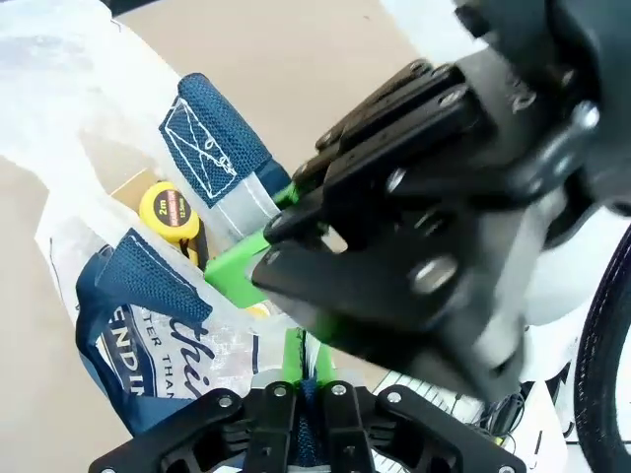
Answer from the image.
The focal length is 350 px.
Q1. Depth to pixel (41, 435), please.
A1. 25.9 cm

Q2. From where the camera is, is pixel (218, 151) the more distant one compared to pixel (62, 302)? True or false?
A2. false

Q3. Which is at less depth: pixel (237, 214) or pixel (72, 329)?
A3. pixel (237, 214)

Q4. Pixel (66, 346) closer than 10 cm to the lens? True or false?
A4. false

